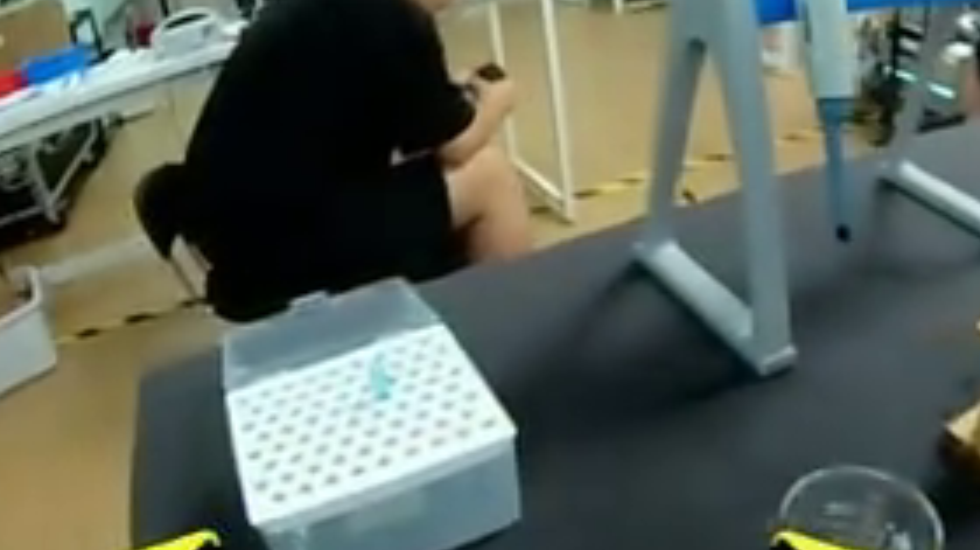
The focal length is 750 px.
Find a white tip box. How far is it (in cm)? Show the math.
Location: (372, 439)
Opposite edges: (240, 472), (489, 389)
Apparent span = sqrt((489 - 240)**2 + (472 - 389)**2) = 262 px
Actual span ~ 12.8 cm
Distance from the camera = focal length * actual span / apparent span = 750 * 12.8 / 262 = 36.6 cm
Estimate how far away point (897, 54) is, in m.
2.188
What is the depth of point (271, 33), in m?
1.207
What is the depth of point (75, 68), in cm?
169.6
